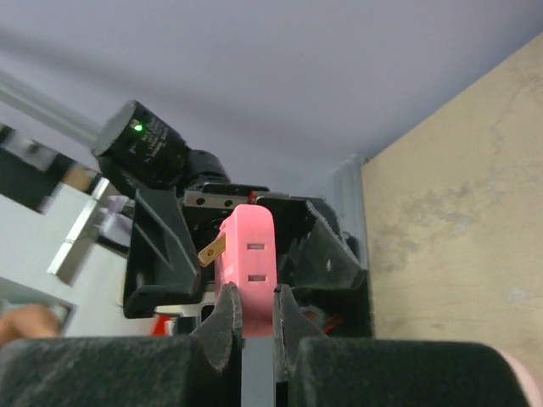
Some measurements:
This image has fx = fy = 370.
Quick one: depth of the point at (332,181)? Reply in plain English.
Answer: About 0.730 m from the camera.
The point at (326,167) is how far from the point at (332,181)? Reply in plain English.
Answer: Best guess: 0.063 m.
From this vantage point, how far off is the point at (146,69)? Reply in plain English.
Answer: That's 0.643 m.
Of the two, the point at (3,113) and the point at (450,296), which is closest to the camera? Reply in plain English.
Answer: Going with the point at (450,296).
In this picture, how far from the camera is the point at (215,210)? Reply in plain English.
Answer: Depth: 0.260 m.
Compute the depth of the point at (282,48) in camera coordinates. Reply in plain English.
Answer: 0.599 m, roughly.
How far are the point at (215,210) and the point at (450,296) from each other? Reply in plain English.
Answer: Around 0.304 m, point to point.
